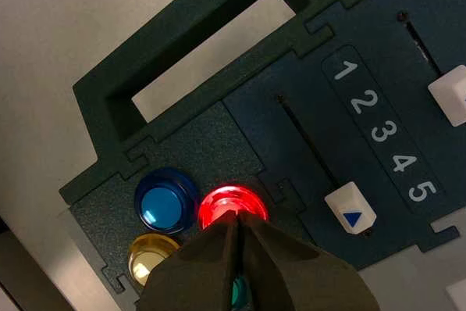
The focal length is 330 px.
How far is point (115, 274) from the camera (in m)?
0.176
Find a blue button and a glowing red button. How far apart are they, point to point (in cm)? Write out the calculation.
Blue button: pixel (162, 205), depth ≈ 15.3 cm
Glowing red button: pixel (227, 203), depth ≈ 14.8 cm
Gap in the image plane ≈ 3.0 cm
Depth gap = 15.3 - 14.8 = 0.5 cm
Total distance = √(gap in the image plane² + depth gap²) = √(3.0² + 0.5²) = 3.0 cm
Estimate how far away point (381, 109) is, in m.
0.134
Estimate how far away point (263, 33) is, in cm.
22.0
